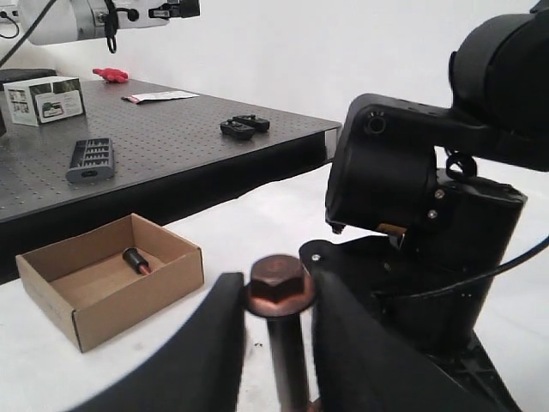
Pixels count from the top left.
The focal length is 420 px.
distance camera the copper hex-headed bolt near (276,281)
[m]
0.10
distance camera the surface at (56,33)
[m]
0.67
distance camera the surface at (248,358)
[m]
0.40
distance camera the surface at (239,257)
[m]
0.56
